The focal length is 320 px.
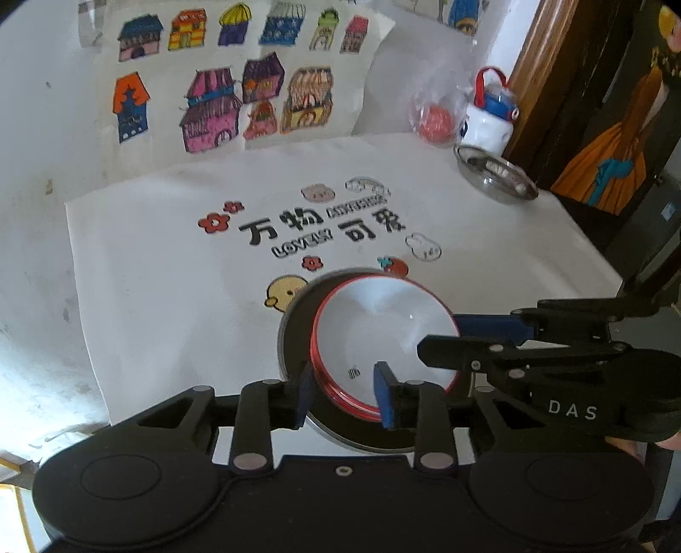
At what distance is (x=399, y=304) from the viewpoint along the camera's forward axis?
200 millimetres

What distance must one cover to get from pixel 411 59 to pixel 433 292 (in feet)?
1.367

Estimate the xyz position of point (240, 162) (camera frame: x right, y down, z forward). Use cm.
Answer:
(-13.1, -16.7, 36.7)

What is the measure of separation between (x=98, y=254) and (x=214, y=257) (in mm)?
121

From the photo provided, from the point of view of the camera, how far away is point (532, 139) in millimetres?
605

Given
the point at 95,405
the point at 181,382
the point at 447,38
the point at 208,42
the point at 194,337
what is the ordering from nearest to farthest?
the point at 181,382, the point at 194,337, the point at 208,42, the point at 447,38, the point at 95,405

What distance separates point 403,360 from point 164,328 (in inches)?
6.83

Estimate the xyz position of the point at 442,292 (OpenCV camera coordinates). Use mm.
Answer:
(97, -1, 303)

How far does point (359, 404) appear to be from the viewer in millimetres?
158

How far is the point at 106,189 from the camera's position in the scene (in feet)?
0.931

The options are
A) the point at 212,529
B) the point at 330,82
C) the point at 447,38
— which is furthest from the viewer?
the point at 447,38

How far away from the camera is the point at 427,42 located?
1.332ft

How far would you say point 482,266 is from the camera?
1.127 ft

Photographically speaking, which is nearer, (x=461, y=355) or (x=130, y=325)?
(x=461, y=355)

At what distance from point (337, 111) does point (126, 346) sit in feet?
1.386

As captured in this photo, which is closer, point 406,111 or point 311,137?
point 311,137

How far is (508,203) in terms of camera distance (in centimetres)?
46.0

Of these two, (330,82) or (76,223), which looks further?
(330,82)

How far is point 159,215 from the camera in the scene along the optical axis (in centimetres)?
28.1

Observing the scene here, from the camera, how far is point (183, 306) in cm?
22.9

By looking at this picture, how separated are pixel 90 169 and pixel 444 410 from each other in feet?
1.327

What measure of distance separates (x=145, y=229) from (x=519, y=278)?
42.0cm

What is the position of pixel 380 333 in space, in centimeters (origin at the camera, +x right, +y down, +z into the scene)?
(2.2, 2.4, 19.0)
